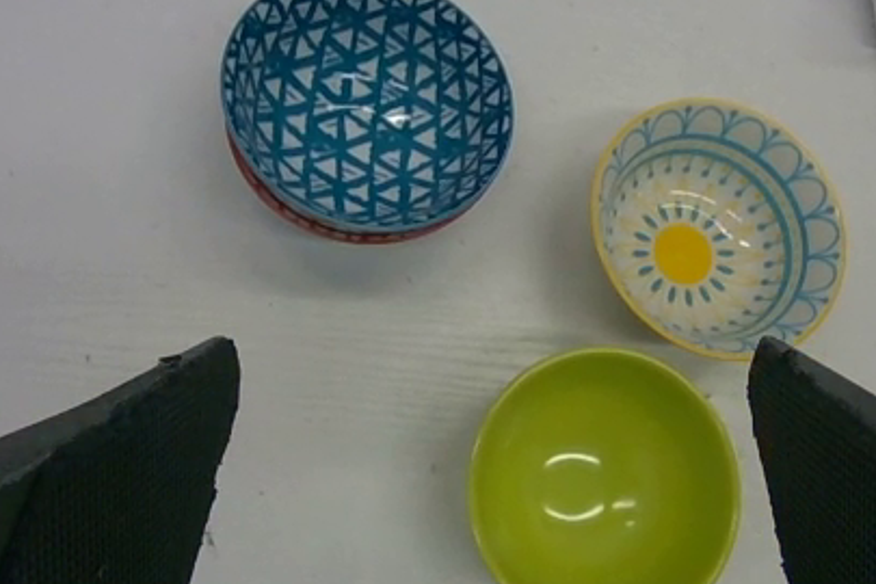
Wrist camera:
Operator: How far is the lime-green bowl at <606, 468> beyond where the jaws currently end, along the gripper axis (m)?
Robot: approximately 0.10 m
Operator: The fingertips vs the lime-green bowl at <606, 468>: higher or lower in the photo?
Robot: higher
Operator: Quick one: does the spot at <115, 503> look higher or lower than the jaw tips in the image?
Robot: lower
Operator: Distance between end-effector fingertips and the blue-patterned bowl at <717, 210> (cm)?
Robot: approximately 30 cm
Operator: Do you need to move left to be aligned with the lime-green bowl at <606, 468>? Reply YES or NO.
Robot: NO
